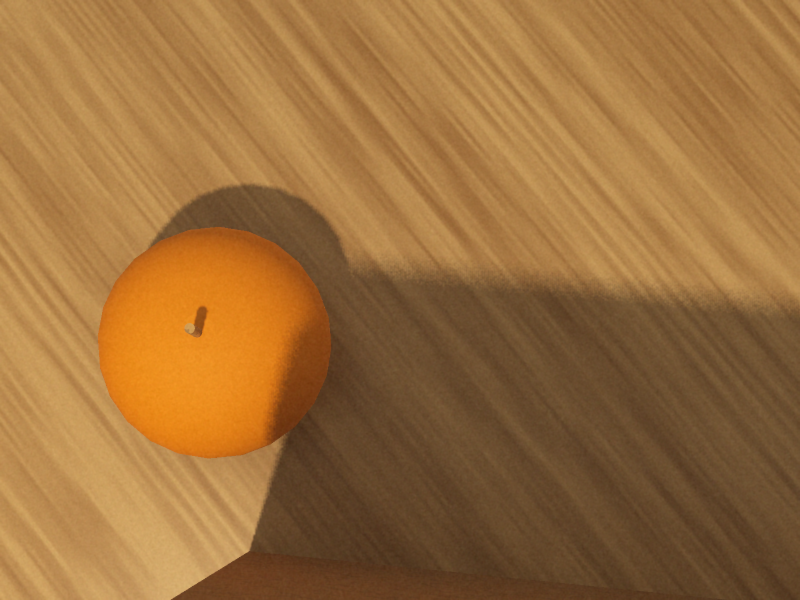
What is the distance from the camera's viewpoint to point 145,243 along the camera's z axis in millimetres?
357

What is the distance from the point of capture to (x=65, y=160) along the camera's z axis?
1.183 ft

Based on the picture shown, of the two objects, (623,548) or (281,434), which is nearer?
(281,434)

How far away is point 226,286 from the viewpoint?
0.986 feet

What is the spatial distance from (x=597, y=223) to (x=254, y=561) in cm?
13.7

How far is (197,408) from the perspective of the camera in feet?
0.982

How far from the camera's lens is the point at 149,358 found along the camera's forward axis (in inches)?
11.75

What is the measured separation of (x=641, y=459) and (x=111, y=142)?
0.591 ft

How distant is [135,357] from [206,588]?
0.069 metres

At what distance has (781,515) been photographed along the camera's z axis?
0.346 metres

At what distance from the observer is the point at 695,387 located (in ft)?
1.149

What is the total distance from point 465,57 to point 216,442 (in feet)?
0.453

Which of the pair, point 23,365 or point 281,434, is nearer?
point 281,434

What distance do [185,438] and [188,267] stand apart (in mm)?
43

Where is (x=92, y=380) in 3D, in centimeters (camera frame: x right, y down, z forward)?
(-8.9, 2.3, 35.3)

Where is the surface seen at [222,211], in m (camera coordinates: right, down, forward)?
(-0.052, -0.026, 0.358)

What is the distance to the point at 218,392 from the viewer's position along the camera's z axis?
0.979ft

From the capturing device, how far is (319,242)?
0.357m

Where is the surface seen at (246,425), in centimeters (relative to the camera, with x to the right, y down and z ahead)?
(-3.8, 3.1, 30.5)

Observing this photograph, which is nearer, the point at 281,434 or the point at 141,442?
the point at 281,434
